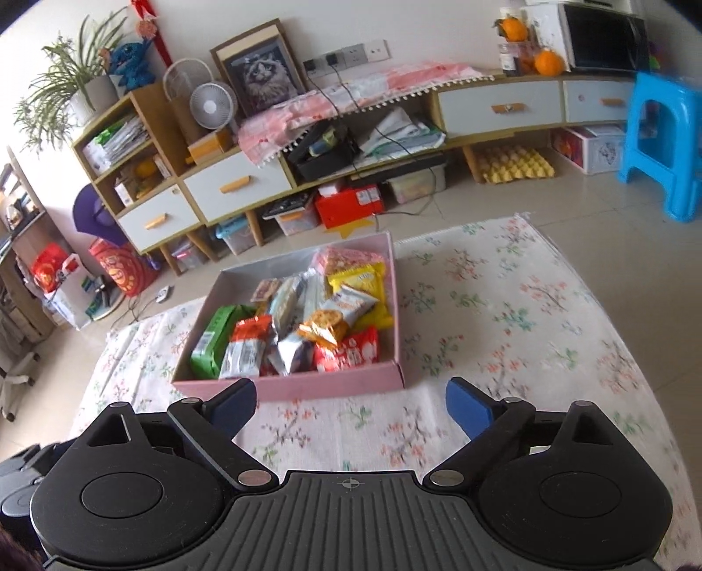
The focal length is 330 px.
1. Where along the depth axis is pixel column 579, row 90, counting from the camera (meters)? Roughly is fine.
Maybe 0.75 meters.
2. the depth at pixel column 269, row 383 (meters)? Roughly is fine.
Its depth is about 0.29 meters.
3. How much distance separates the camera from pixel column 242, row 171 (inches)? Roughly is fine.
It's roughly 40 inches from the lens.
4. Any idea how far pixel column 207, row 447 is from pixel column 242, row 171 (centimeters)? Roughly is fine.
That's roughly 111 centimeters.
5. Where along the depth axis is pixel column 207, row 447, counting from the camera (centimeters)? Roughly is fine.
It's about 7 centimeters away.
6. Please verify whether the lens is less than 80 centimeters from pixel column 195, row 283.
nope
